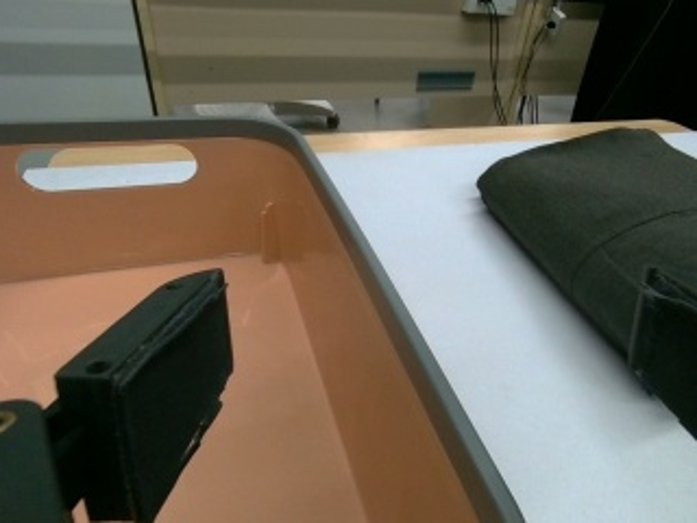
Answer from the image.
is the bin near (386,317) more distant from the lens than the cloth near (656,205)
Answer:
no
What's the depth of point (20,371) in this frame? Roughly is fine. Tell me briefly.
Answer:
About 0.23 m.
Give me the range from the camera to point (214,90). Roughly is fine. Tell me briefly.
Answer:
About 1.38 m.
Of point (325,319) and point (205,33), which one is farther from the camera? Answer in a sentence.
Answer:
That would be point (205,33).
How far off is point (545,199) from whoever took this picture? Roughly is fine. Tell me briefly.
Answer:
0.30 m from the camera.
